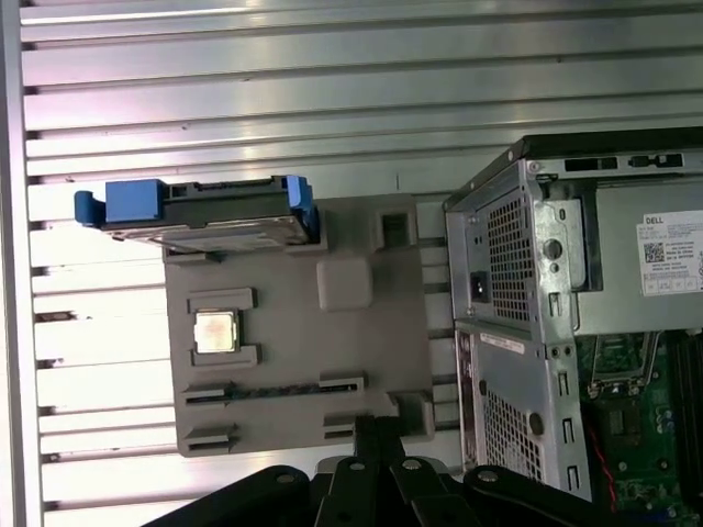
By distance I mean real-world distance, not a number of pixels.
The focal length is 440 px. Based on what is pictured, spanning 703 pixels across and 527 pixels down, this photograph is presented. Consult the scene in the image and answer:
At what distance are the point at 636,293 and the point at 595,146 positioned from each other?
79 millimetres

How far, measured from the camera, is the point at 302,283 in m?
0.37

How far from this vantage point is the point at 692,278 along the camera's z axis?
22.4cm

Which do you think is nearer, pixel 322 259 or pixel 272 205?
pixel 272 205

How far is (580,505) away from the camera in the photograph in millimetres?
97

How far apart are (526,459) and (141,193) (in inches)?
9.76

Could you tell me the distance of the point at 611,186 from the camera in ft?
0.73

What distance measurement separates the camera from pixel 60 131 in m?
0.38

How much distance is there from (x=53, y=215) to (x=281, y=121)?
0.708 ft

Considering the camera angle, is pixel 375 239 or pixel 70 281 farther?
pixel 70 281

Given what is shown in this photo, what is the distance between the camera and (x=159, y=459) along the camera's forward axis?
0.37 meters

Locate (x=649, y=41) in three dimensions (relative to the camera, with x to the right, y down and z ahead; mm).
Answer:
(274, -209, 393)

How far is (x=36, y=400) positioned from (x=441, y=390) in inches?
13.69

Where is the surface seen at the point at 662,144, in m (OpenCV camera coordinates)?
(0.156, -0.063, 0.215)

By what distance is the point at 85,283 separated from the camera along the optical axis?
14.74 inches

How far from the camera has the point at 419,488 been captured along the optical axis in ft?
0.34

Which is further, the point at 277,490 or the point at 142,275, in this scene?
the point at 142,275
